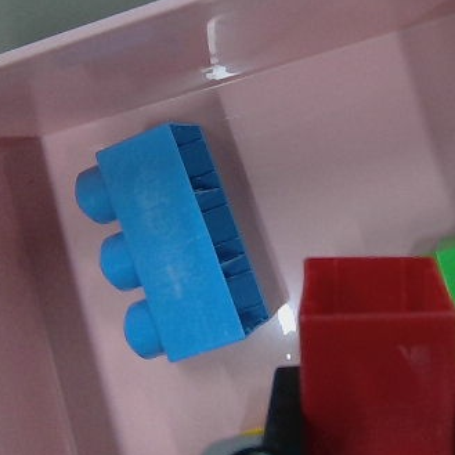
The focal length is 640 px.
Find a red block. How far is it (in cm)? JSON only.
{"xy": [379, 318], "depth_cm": 12.8}
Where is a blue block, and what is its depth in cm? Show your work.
Pixel: (154, 181)
Opposite edges: (128, 140), (207, 350)
Apparent span = sqrt((207 - 128)**2 + (350 - 140)**2) = 224 px
Real span ~ 9.4 cm
Depth = focal length * real span / apparent span = 640 * 9.4 / 224 = 26.9 cm
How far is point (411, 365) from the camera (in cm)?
13.0
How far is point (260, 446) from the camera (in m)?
0.12
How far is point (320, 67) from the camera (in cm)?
28.5
